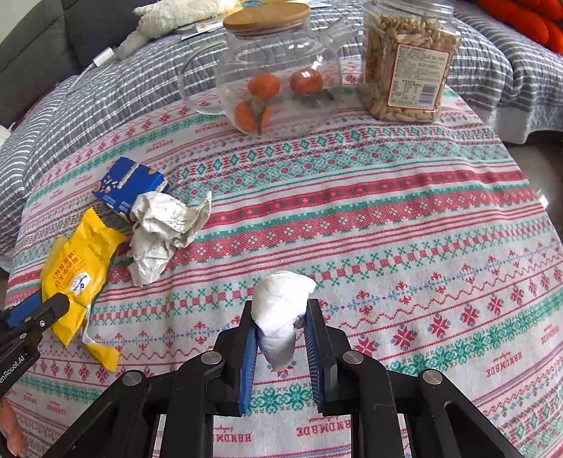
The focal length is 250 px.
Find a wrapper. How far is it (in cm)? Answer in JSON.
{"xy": [77, 267], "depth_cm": 18.2}
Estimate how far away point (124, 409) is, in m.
0.04
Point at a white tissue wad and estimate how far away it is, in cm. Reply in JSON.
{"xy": [281, 310], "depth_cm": 10.0}
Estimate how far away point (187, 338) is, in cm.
17.5
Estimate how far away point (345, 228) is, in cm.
19.8
